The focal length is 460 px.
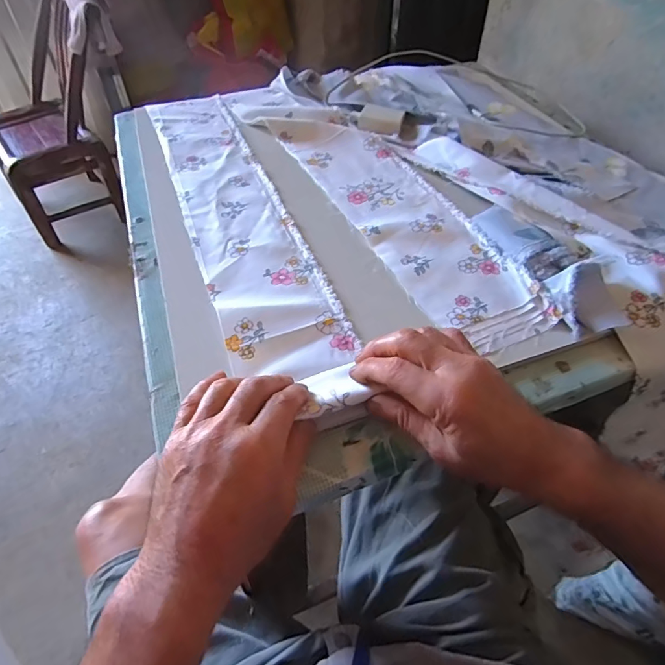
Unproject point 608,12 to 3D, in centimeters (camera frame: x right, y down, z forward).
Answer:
(46.1, -53.7, 72.9)

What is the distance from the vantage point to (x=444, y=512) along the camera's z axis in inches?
19.61

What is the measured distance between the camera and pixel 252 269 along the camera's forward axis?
0.459 meters

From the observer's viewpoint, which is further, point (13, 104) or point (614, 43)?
point (13, 104)

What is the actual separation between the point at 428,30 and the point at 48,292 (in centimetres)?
171.5

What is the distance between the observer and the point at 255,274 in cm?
45.5

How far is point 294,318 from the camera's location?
415 mm

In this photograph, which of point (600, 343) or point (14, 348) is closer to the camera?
point (600, 343)

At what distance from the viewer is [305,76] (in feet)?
2.392

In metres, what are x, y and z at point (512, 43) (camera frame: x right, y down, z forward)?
(0.374, -0.604, 0.913)

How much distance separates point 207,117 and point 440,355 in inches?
21.53

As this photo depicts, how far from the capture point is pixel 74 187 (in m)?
1.648

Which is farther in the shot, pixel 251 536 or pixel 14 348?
pixel 14 348

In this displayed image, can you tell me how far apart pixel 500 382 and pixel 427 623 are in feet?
0.912

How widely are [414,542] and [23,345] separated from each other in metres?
1.139

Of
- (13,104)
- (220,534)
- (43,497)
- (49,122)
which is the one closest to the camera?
(220,534)

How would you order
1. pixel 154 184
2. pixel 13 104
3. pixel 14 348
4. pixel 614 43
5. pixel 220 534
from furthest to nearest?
pixel 13 104 > pixel 14 348 > pixel 614 43 > pixel 154 184 > pixel 220 534

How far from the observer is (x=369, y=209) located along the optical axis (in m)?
0.526

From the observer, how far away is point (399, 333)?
0.340 meters

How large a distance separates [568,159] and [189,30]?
5.546 ft

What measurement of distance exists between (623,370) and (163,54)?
6.156 feet

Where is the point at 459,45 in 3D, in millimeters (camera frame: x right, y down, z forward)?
(538, -1228, 1870)

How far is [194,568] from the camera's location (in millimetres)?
254
